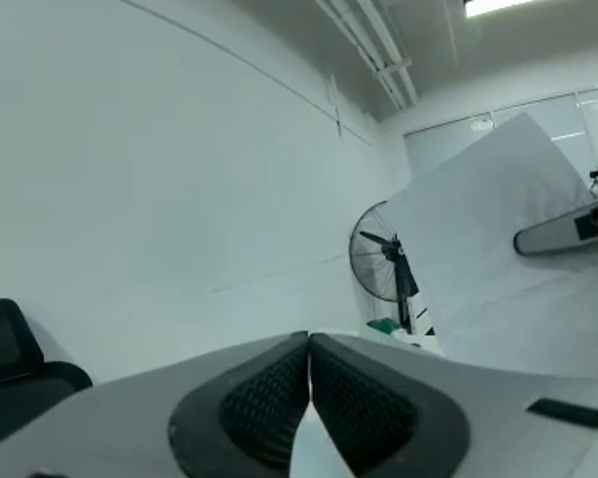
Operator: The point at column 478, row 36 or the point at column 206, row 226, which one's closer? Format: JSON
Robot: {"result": "point at column 206, row 226"}
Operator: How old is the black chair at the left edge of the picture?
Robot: Can't tell from the photo.
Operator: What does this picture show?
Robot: A gripper with dark textured fingers points into a white-walled room with a black fan, a large hanging white sheet, part of a black chair, and pipes and a light overhead.
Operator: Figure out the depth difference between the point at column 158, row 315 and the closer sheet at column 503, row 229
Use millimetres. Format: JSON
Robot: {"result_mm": 482}
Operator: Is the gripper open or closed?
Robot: It looks closed.
